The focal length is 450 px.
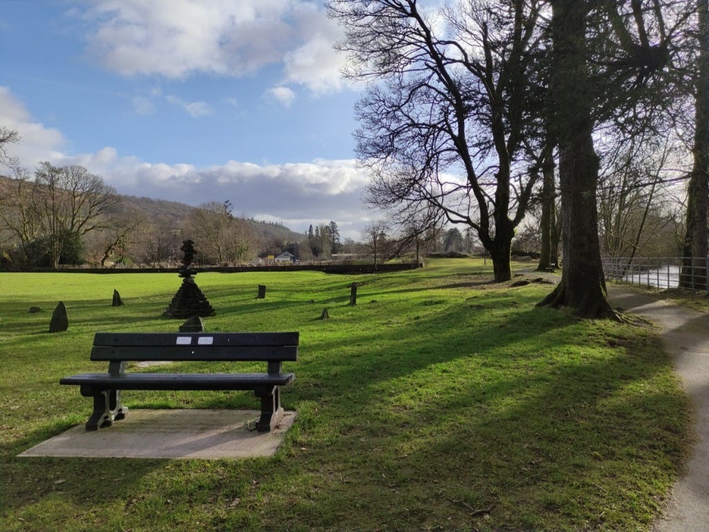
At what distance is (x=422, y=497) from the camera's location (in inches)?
124

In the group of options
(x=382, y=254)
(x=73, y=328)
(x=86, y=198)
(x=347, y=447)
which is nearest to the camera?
(x=347, y=447)

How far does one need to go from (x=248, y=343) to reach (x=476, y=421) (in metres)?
2.40

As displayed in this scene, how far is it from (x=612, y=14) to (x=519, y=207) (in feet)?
45.4

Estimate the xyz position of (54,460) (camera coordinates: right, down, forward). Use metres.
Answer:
(-2.53, 1.64, 3.80)

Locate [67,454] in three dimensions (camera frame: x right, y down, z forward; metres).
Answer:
(-2.48, 1.63, 3.90)

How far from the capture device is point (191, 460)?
3725mm

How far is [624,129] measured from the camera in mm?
7215

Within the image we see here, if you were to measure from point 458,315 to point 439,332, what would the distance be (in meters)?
2.01

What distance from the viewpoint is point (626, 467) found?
3604 millimetres

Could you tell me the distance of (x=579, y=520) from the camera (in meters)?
2.90

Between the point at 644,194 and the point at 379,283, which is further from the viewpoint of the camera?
the point at 379,283

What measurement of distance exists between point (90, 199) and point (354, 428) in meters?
76.9

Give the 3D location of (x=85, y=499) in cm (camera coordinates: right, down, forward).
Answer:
(-191, 166, 320)

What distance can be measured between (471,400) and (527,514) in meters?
2.18

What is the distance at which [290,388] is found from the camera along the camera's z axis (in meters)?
5.73

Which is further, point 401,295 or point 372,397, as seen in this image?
point 401,295

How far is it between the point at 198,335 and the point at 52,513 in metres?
1.89

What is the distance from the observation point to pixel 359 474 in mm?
3484

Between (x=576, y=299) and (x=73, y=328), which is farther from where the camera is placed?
(x=73, y=328)

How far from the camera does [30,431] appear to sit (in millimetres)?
4508

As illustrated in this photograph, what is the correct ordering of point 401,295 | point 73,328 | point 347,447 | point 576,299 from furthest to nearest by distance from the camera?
1. point 401,295
2. point 73,328
3. point 576,299
4. point 347,447

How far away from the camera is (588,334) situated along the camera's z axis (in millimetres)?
8531
